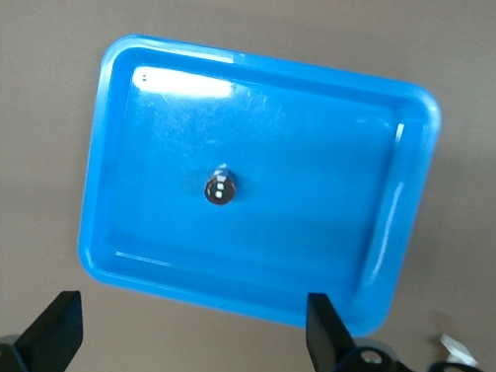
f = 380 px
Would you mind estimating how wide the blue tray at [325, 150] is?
33.2 cm
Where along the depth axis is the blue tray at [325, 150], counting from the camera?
Depth: 40.1 cm.
